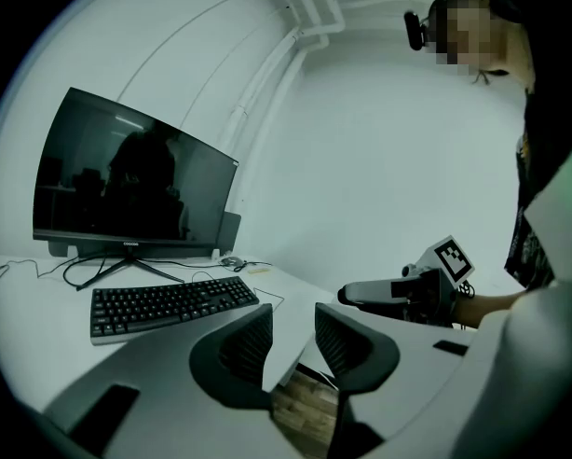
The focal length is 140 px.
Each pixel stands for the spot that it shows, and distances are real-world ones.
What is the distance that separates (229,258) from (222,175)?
0.402m

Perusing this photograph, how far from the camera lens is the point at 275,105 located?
2.649ft

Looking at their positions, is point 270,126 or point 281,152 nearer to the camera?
point 270,126

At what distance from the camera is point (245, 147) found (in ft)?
2.640

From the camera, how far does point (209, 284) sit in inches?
15.54

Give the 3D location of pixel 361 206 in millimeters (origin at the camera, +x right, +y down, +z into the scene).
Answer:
(423, -130, 724)

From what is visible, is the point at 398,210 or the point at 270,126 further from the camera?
the point at 270,126

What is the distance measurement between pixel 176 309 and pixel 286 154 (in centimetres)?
106.6

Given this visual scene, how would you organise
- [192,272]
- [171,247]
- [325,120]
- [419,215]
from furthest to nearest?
1. [325,120]
2. [419,215]
3. [192,272]
4. [171,247]

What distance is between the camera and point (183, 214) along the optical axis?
1.370ft

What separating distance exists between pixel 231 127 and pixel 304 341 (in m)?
0.924

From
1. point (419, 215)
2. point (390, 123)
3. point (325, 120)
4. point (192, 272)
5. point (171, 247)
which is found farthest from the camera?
point (325, 120)

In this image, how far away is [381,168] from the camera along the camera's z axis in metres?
0.684

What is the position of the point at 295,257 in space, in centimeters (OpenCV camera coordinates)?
(6.1, 17.3, 87.4)

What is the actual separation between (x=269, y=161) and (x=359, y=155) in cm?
61.3

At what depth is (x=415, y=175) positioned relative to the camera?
1.947 ft

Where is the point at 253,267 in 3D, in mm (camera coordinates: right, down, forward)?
(-178, 208, 756)

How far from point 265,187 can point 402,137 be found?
3.235 ft

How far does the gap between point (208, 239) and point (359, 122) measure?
112.2 centimetres

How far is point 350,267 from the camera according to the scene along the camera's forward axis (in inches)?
28.40

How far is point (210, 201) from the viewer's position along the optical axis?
488 mm

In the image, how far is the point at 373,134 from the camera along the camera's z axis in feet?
2.329

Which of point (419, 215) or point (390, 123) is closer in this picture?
point (419, 215)
